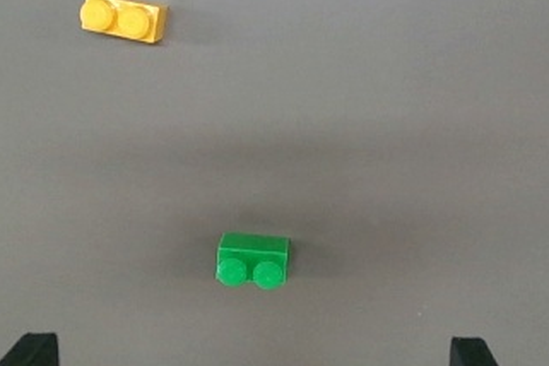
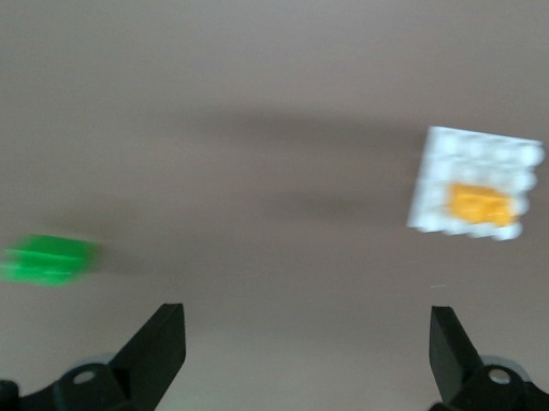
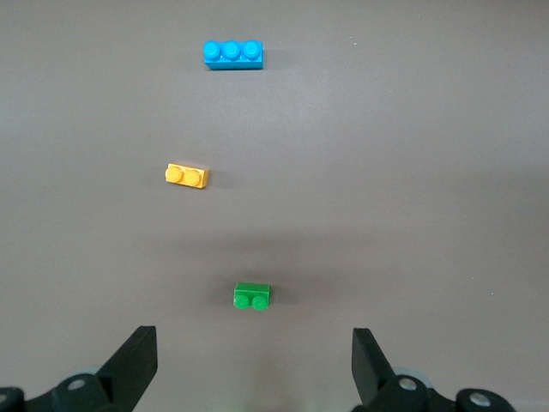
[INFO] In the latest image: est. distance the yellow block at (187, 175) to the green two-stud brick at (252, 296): 24.0 centimeters
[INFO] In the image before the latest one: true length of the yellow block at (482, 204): 8.6 centimeters
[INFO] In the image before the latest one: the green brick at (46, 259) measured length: 10.3 centimeters
